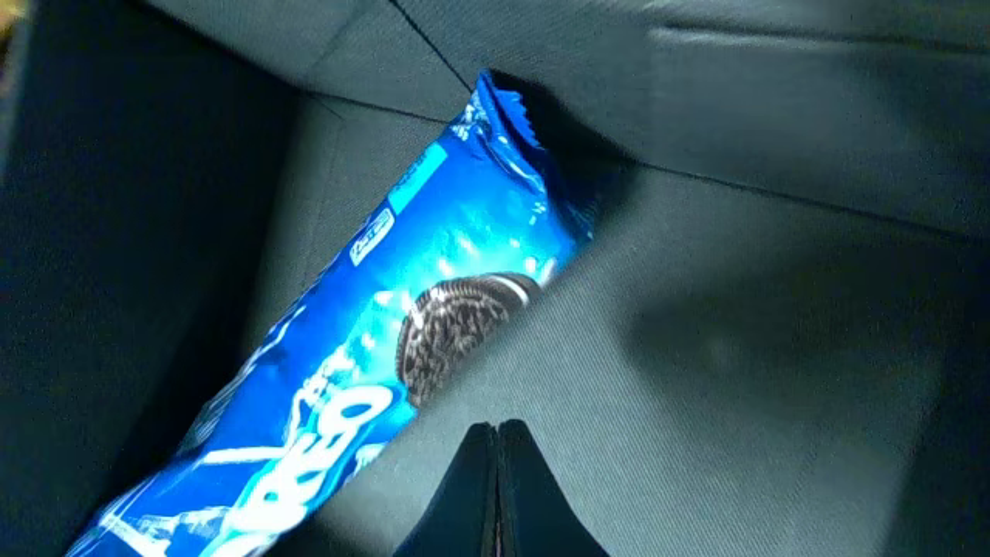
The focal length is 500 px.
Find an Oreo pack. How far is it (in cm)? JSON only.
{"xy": [469, 237], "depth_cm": 10.1}
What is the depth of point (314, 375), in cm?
11.0
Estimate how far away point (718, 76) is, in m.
0.072
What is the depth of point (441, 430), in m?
0.150
